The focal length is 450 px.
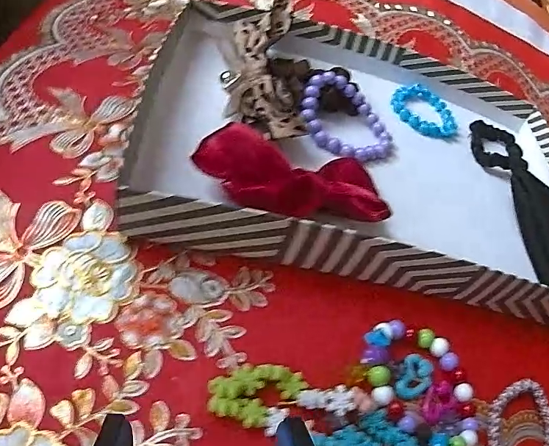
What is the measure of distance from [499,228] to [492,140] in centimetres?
11.6

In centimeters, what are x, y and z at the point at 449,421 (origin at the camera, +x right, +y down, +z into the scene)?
(8.8, 9.0, 19.3)

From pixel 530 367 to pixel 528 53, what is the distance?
0.421m

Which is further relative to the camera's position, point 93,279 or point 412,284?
point 412,284

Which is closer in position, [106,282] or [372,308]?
[106,282]

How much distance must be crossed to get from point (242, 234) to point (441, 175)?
177mm

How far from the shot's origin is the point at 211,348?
0.192 metres

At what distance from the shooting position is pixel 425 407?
19.5cm

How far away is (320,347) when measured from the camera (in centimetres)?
20.5

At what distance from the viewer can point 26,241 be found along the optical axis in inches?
8.02

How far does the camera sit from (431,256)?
0.209 metres

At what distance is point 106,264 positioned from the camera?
0.206m

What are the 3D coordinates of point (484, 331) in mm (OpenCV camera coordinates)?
(123, 56, 238)

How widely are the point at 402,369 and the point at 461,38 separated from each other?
399 mm

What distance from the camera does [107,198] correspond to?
0.760 feet

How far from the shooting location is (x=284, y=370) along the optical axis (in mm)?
183

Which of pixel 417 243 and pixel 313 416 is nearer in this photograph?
pixel 313 416

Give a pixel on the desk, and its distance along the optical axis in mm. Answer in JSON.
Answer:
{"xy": [178, 313], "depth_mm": 199}

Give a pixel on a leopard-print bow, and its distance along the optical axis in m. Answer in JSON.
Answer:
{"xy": [260, 65], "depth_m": 0.308}
